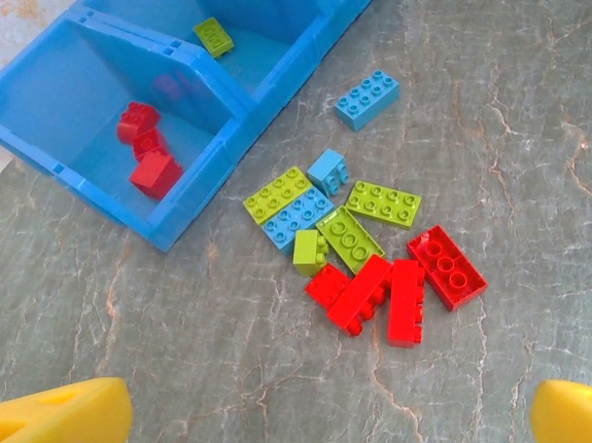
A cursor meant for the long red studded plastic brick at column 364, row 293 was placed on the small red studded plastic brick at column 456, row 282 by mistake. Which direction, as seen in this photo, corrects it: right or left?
left
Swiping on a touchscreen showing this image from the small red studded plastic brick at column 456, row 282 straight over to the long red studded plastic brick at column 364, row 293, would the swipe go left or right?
left
